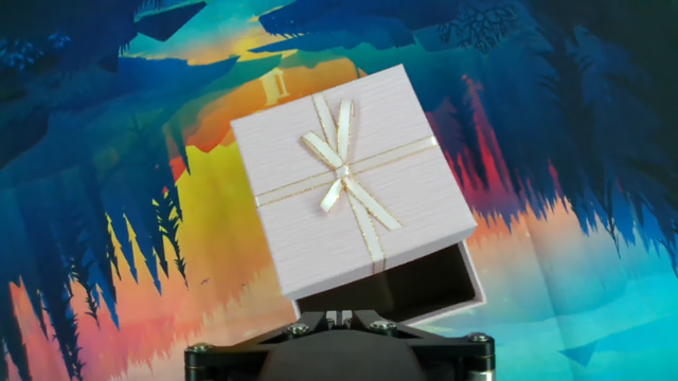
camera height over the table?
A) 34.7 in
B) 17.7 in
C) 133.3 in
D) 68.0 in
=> B
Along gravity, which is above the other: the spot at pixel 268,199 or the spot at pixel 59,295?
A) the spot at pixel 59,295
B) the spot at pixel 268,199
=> B
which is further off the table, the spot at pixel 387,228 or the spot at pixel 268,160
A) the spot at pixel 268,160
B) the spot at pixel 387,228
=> B
